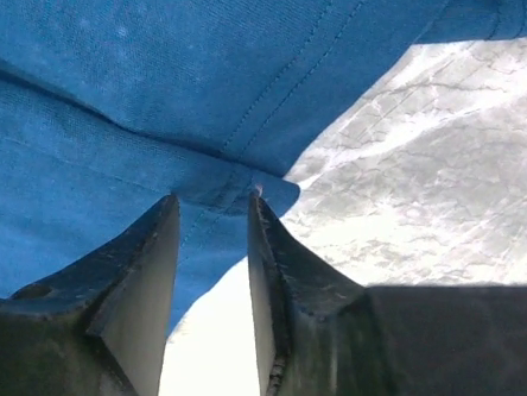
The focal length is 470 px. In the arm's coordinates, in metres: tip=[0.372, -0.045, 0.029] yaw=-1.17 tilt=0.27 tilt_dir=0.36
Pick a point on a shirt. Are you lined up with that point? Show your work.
Shirt: at (77, 8)
Going straight down, the gripper lands at: (211, 198)
Gap right in the image ~ -0.033 m
Gap up in the image ~ 0.061 m
Image right, in the arm's axes = (cos(yaw), sin(yaw)) = (cos(-1.17), sin(-1.17)) = (0.390, -0.921)
Image up, in the arm's axes = (-sin(yaw), cos(yaw)) = (0.921, 0.390)
Move = gap right * image right + gap up * image up = -0.033 * (0.390, -0.921) + 0.061 * (0.921, 0.390) = (0.043, 0.054) m
Goal = tip + move = (0.372, -0.045) + (0.043, 0.054) = (0.415, 0.009) m
Length of the move = sqrt(0.043**2 + 0.054**2) = 0.069 m
Lined up (within 0.02 m)? 0.069 >= 0.02, so no
